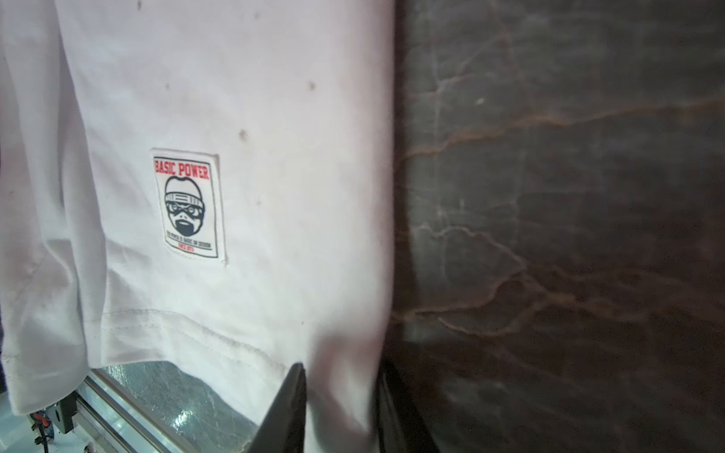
From where the picture was taken, the small sewn label at pixel column 188, row 203 is about 10.8 cm away.
The estimated distance from the small sewn label at pixel column 188, row 203 to the point at column 530, row 192 is 10.9 cm.
Of the point at column 56, row 40 and the point at column 187, row 80, the lower depth value goes to the point at column 187, row 80.
Between the point at column 530, row 192 and the point at column 344, row 434, the one that lies farther from the camera is the point at column 344, row 434.
Measured point to point, the point at column 425, row 403 and the point at column 425, row 337 are 2.0 cm apart.
From the lens, the point at column 425, row 403 is about 9.4 cm away.
The depth of the point at column 556, row 398 is 7.8 cm.
